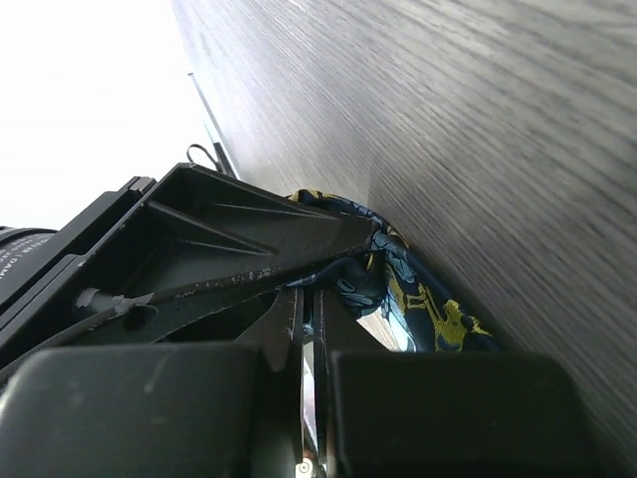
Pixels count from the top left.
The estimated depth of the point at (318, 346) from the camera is 0.083 meters.
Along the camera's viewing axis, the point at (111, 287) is 0.125 meters out.
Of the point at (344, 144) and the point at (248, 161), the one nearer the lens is the point at (344, 144).
